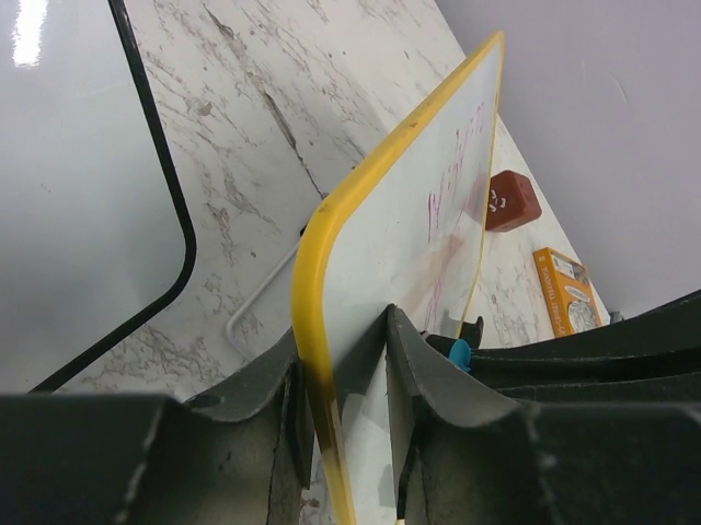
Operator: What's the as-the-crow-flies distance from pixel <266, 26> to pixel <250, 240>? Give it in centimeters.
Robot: Approximately 20.7 cm.
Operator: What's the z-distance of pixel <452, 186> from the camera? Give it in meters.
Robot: Around 0.218 m.
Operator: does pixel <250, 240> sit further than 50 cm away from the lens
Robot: No
